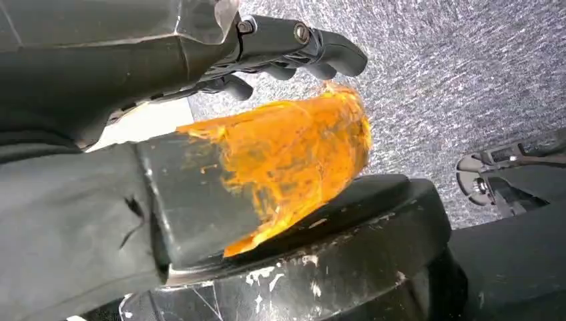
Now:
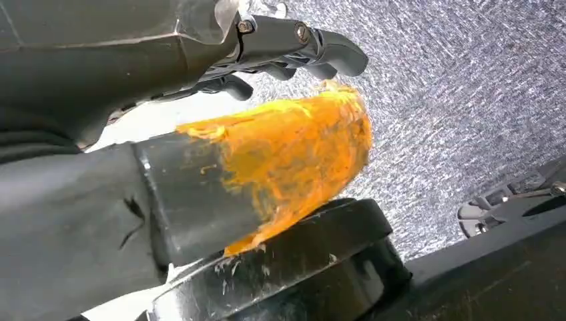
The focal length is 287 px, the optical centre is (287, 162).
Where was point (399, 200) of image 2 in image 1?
[399, 143]
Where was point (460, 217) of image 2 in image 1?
[458, 168]
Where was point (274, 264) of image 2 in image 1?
[327, 282]
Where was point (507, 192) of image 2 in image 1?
[516, 150]
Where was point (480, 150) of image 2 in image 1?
[499, 102]
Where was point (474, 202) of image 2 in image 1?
[477, 156]
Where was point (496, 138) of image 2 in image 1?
[521, 91]
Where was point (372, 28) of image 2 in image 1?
out of view
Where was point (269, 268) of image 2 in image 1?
[321, 287]
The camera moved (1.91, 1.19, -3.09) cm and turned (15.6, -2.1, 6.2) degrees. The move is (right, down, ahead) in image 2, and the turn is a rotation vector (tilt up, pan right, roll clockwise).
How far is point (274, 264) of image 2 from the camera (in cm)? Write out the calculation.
Same point in image 1: (327, 282)
Lens distortion: small
Without the rotation = (327, 282) rotated by (-15.6, 2.1, -6.2) degrees = (366, 383)
Shift in y = 383 - 264 = 119 px
Pixels from centre = 383 - 162 = 221 px
Depth = (focal length * move down - pixels from centre * move ahead) / shift = (287 * 1.19 - 221 * (-3.09)) / 119 = (341.53 - (-682.89)) / 119 = 1024.42 / 119 = 8.6 cm
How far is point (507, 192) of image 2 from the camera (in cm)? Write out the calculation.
Same point in image 1: (516, 150)
Lens distortion: small
Without the rotation = (516, 150) rotated by (-15.6, 2.1, -6.2) degrees = (539, 203)
Shift in x = 539 - 507 = 32 px
Pixels from centre = 539 - 287 = 252 px
Depth = (focal length * move right - pixels from centre * move ahead) / shift = (287 * 1.91 - 252 * (-3.09)) / 32 = (548.17 - (-778.68)) / 32 = 1326.85 / 32 = 41.5 cm
